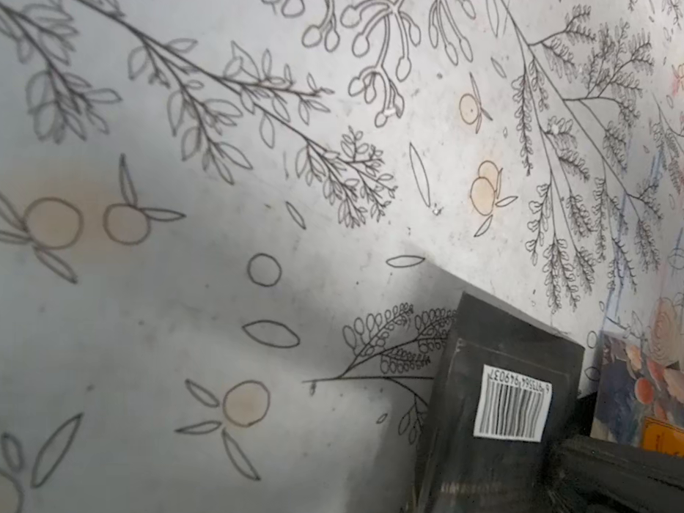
Pixel column 280, row 401 vs pixel column 14, row 52, which is nearer the lens? -> pixel column 14, row 52
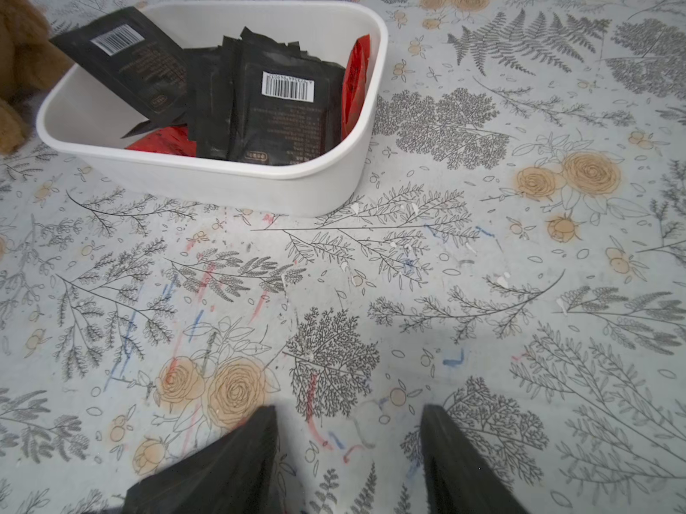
Pixel column 392, row 464 vs pixel column 71, row 371, which is nearer the lens? -> pixel column 392, row 464
